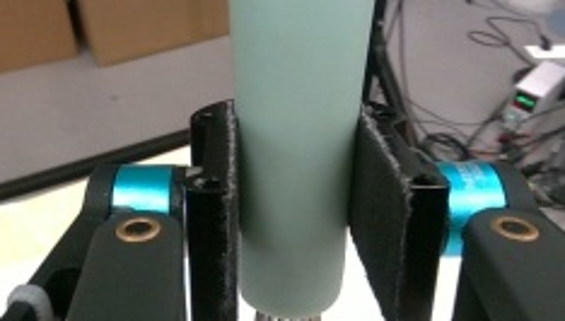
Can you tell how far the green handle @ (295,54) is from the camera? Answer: 0.09 metres
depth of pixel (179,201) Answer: 0.08 metres
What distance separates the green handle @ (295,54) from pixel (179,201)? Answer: 0.03 metres
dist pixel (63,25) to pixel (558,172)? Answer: 1.69 metres
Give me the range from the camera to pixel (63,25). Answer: 1.85 metres
